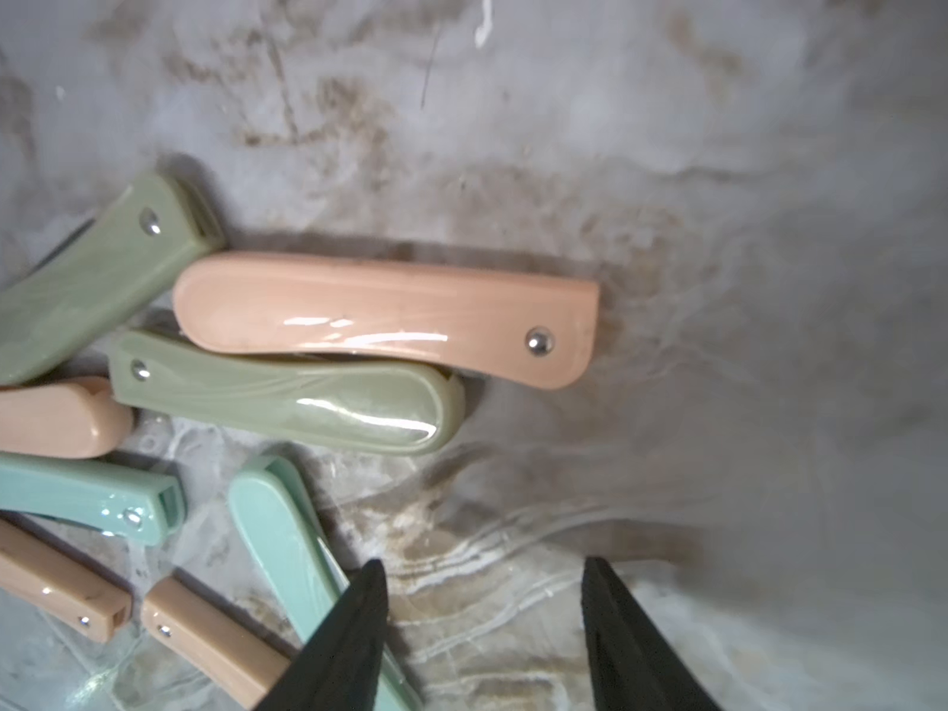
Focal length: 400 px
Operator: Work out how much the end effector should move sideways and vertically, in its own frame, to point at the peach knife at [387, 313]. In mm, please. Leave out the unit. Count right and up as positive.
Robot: [-22, 57]
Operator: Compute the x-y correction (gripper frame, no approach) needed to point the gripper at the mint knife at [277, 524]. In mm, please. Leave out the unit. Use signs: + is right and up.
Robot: [-57, 1]
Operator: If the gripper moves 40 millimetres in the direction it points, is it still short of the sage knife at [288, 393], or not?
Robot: no
